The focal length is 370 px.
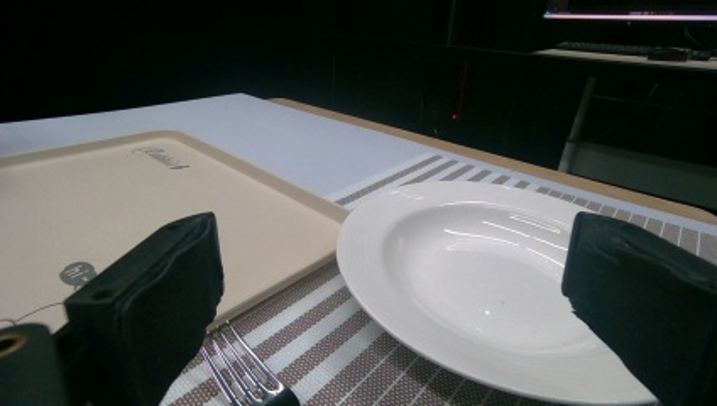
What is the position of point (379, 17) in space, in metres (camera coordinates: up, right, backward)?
(0.823, 0.097, -1.631)

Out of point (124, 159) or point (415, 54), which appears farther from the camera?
point (415, 54)

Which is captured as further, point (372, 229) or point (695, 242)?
point (695, 242)

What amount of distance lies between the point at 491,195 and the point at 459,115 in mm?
1636

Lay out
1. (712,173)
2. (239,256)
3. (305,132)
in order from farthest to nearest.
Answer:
(712,173) > (305,132) > (239,256)

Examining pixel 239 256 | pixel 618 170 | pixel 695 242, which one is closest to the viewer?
pixel 239 256

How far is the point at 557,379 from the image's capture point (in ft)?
0.496

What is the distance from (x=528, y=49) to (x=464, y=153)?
1191 mm

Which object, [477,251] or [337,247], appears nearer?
[337,247]

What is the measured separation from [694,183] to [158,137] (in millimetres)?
1640

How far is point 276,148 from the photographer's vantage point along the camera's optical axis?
49.5cm

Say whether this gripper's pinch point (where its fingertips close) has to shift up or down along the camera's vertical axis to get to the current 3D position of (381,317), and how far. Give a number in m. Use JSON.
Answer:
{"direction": "down", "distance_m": 0.049}

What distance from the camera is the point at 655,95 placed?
133.1 cm

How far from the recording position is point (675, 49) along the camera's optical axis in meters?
1.066

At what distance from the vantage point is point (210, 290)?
80 millimetres

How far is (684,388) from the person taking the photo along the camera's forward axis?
61 mm

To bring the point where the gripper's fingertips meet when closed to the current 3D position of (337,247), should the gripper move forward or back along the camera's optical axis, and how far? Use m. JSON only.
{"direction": "forward", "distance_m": 0.113}

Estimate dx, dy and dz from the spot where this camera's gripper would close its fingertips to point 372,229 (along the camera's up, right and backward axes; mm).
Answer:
(-12, 2, -145)

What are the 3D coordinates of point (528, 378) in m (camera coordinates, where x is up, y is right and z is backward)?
(-0.073, 0.071, -0.151)

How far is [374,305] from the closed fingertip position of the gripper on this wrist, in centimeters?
8.6

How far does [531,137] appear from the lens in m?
1.643

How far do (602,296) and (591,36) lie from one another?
1.636m

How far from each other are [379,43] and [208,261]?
1.491m

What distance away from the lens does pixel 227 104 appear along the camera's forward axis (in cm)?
69.9

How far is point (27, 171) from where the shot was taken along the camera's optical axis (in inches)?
15.34

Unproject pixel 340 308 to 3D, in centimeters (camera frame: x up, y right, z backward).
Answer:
(-6.7, -1.1, -23.2)

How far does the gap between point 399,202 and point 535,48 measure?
1.478 metres
